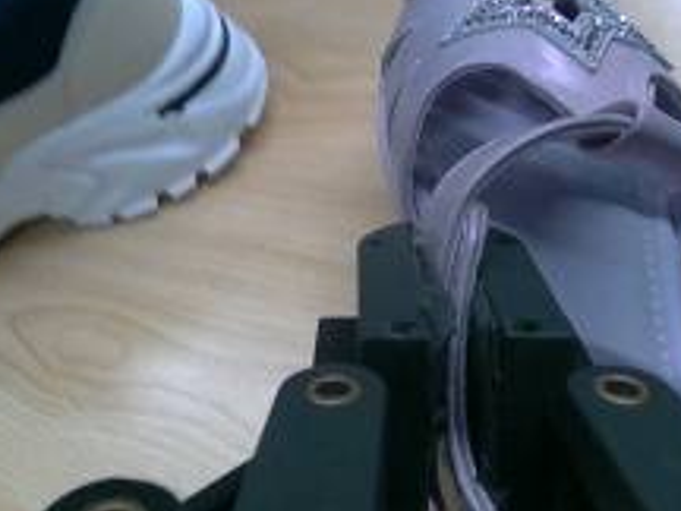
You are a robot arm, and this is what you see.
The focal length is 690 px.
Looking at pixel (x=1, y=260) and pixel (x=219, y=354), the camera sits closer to pixel (x=219, y=354).
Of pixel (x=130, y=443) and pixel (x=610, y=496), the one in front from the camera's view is pixel (x=610, y=496).
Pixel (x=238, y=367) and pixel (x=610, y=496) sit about 138 millimeters from each other.
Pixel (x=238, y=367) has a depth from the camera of 187 millimeters.
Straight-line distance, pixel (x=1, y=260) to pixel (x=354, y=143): 123 millimeters.
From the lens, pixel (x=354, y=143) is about 228 millimeters away.
